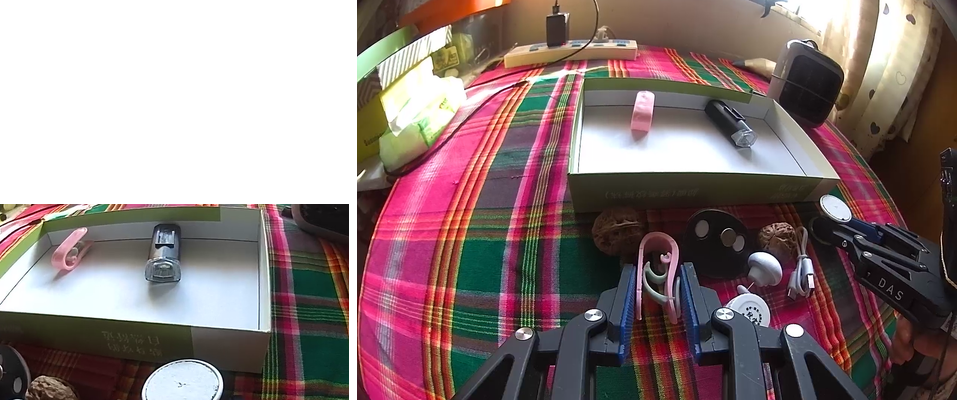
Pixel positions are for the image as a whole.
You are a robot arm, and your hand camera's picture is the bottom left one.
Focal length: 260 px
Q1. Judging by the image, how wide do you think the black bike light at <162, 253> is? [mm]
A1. 24 millimeters

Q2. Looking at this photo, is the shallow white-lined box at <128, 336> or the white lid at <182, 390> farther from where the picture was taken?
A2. The shallow white-lined box

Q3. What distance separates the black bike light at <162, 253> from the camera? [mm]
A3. 192 millimeters

